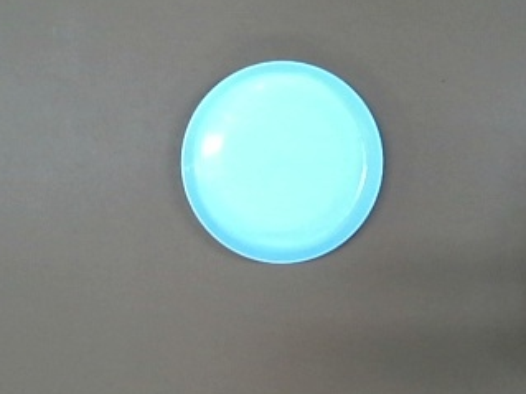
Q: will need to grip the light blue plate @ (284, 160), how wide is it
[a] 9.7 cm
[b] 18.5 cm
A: [b]
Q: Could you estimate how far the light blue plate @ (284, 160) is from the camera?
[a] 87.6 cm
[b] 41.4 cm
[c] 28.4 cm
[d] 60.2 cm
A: [d]
